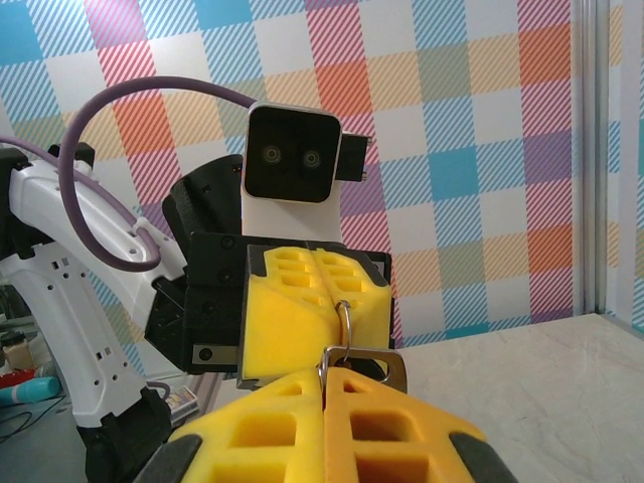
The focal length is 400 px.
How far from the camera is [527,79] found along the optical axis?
681mm

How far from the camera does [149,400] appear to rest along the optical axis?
0.451 meters

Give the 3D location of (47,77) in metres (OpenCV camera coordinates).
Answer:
(-0.447, -0.273, 0.649)

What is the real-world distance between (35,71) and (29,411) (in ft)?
1.984

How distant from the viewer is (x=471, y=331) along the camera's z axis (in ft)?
2.608

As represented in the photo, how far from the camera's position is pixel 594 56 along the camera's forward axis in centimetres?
65.4

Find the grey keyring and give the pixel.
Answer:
[374,355]

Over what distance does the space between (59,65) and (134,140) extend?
6.32 inches

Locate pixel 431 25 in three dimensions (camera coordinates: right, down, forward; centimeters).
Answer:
(19.0, -36.2, 65.3)

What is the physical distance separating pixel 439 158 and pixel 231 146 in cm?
36.9

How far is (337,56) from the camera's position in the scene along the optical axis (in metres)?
0.659

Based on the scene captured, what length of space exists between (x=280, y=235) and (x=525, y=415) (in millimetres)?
493

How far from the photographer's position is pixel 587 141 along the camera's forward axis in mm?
693

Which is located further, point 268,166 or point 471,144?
point 471,144

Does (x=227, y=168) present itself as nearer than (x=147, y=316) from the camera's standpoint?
Yes

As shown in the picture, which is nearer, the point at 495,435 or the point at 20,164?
the point at 20,164

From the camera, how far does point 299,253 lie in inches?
6.25

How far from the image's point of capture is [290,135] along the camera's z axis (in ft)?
0.576
